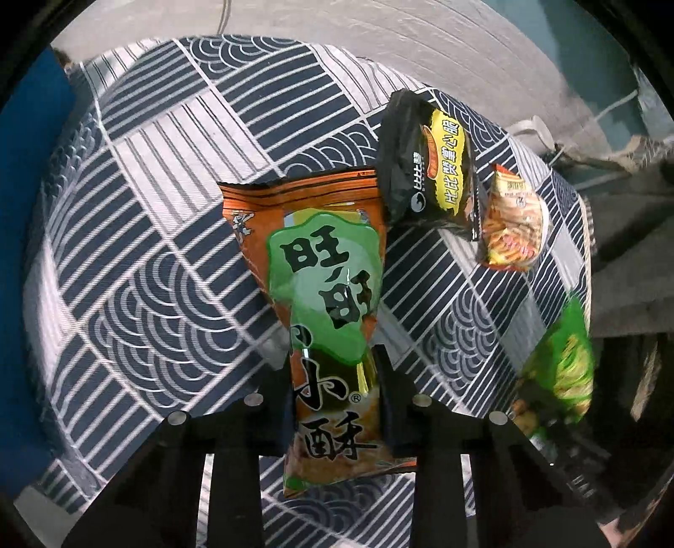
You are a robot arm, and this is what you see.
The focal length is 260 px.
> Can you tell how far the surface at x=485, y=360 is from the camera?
Approximately 0.184 metres
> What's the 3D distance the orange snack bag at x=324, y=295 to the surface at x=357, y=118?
Approximately 0.128 metres
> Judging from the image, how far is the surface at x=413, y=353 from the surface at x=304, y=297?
Approximately 0.108 metres
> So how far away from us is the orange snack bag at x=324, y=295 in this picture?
Approximately 0.080 metres
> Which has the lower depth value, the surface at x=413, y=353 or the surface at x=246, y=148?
The surface at x=246, y=148
